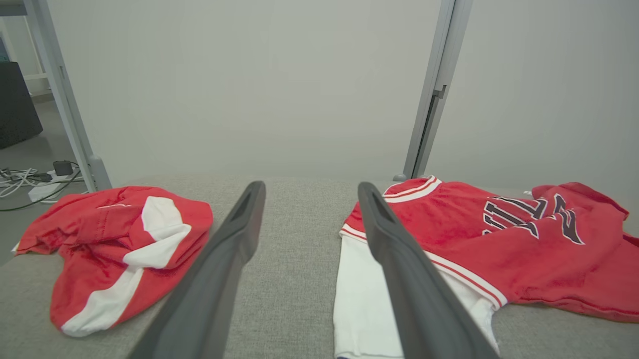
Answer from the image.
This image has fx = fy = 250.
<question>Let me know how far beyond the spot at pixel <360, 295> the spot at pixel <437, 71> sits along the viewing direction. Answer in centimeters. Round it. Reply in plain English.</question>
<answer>It's 39 cm deeper.</answer>
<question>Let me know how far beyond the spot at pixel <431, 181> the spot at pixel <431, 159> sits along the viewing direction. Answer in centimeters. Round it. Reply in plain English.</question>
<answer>It's 36 cm deeper.</answer>
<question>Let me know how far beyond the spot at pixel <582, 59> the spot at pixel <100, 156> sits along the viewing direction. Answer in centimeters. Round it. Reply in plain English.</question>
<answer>It's 18 cm deeper.</answer>
